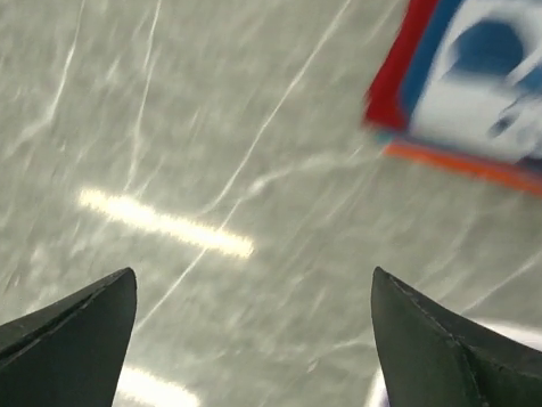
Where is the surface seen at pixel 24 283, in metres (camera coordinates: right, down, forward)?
(-0.270, 0.087, 0.481)

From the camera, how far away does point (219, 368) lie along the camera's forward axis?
1.411 feet

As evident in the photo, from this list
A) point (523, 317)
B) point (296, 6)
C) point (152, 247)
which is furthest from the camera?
point (296, 6)

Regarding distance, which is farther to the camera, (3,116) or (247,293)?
(3,116)

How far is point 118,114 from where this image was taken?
0.515 m

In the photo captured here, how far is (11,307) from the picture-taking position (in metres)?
0.476

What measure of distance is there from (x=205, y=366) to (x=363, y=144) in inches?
10.82

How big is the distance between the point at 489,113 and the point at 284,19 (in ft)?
0.850

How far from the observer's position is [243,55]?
51.1cm

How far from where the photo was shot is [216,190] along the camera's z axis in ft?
1.560

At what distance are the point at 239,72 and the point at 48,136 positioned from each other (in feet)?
0.771

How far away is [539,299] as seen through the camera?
406 millimetres

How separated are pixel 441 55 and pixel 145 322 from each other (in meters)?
0.373

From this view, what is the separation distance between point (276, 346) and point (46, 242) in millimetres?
278

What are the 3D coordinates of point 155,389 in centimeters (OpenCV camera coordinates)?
(-11.5, 18.4, 43.4)

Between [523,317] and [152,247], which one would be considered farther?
[152,247]

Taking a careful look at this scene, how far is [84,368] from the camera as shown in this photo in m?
0.106

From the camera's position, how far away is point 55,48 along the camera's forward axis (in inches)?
21.68

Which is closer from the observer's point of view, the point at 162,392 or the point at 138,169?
the point at 162,392

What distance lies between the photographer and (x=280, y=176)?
0.470 m

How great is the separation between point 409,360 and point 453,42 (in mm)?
344

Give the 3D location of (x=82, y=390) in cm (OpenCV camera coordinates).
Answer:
(-4.5, 4.5, 10.4)

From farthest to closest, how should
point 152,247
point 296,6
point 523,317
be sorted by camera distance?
point 296,6 > point 152,247 > point 523,317
